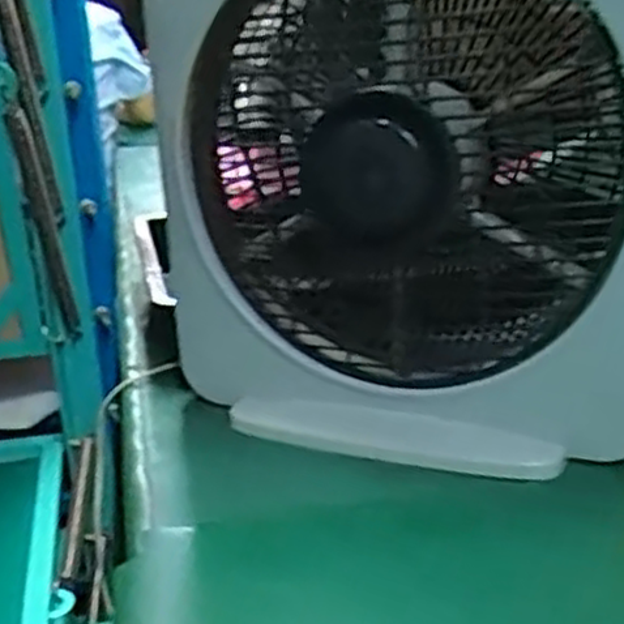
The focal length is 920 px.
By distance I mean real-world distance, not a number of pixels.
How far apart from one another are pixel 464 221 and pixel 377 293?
0.091 metres

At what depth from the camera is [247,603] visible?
0.508 metres

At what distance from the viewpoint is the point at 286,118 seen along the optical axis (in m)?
0.651

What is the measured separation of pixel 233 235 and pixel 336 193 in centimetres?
9.2

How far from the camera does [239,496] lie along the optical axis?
62.1cm

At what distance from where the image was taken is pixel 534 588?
508mm

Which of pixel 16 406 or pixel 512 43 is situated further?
pixel 16 406

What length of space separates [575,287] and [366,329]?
0.520 feet

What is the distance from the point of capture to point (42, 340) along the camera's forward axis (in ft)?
2.967

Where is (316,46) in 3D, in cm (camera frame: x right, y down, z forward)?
(0.3, -17.9, 64.6)

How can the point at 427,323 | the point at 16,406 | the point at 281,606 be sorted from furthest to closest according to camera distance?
the point at 16,406, the point at 427,323, the point at 281,606

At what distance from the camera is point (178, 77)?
0.679 metres

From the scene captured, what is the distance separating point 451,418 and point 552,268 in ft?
0.450

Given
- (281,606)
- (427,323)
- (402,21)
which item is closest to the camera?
(281,606)

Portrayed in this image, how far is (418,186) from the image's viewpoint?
2.021 feet

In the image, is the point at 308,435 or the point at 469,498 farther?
the point at 308,435

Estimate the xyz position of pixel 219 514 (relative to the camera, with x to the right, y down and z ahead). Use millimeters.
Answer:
(-61, 134, 597)

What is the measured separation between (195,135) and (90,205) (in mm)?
274

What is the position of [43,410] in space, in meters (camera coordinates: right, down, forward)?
(-0.296, 0.109, 1.003)

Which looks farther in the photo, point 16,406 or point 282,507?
point 16,406

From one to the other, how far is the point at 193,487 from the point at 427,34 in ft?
1.113

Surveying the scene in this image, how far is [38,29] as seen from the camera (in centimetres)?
79.8

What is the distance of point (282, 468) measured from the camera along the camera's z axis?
665 millimetres
